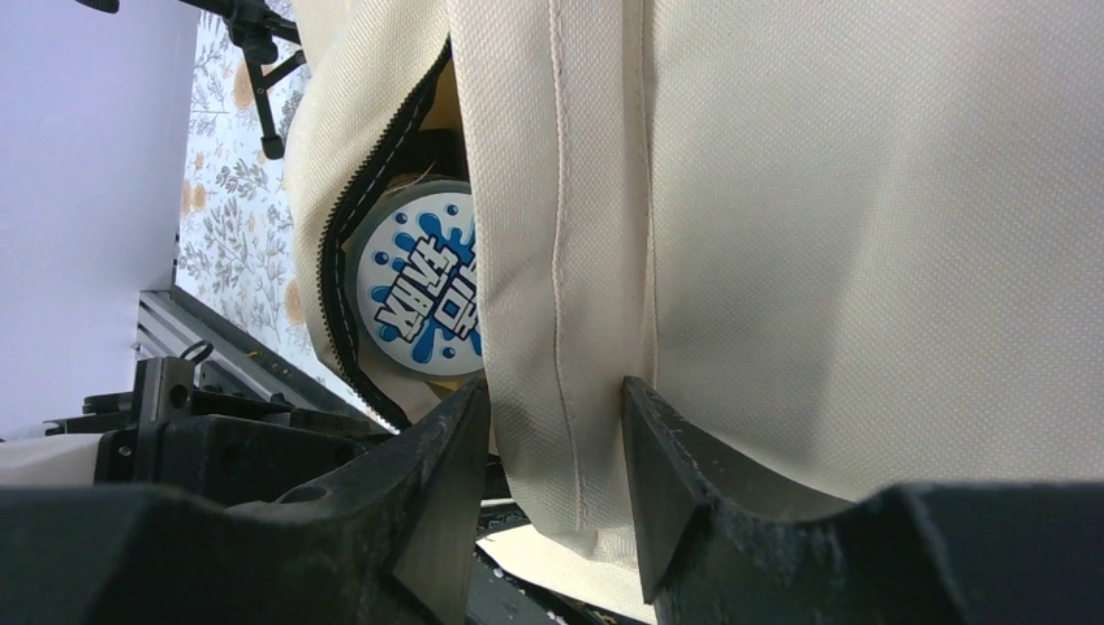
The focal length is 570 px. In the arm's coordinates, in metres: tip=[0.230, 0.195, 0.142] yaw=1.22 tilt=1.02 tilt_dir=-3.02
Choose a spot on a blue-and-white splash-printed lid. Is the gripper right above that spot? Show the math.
Blue-and-white splash-printed lid: pixel (412, 259)
Going straight down, the gripper lands at: (554, 388)
Gap right in the picture: about -0.045 m
Gap up in the picture: about 0.037 m
Picture right, in the arm's axes = (cos(yaw), sin(yaw)) = (cos(1.22), sin(1.22)) = (0.344, 0.939)
Picture up, in the arm's axes = (-sin(yaw), cos(yaw)) = (-0.939, 0.344)
Move = gap right * picture right + gap up * picture up = -0.045 * (0.344, 0.939) + 0.037 * (-0.939, 0.344) = (-0.050, -0.030) m
Goal = tip + move = (0.230, 0.195) + (-0.050, -0.030) = (0.180, 0.165) m
Distance to move = sqrt((-0.050)^2 + (-0.030)^2) = 0.058 m
Lined up (within 0.02 m)? 0.058 >= 0.02, so no
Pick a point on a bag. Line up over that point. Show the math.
Bag: pixel (788, 181)
Going straight down, the gripper lands at: (554, 388)
Gap right in the picture: about 0.054 m
Gap up in the picture: about 0.052 m
Picture right, in the arm's axes = (cos(yaw), sin(yaw)) = (cos(1.22), sin(1.22)) = (0.344, 0.939)
Picture up, in the arm's axes = (-sin(yaw), cos(yaw)) = (-0.939, 0.344)
Move = gap right * picture right + gap up * picture up = 0.054 * (0.344, 0.939) + 0.052 * (-0.939, 0.344) = (-0.030, 0.069) m
Goal = tip + move = (0.230, 0.195) + (-0.030, 0.069) = (0.200, 0.264) m
Distance to move = sqrt((-0.030)^2 + 0.069^2) = 0.075 m
Lined up before the move (within 0.02 m)? 0.075 >= 0.02, so no
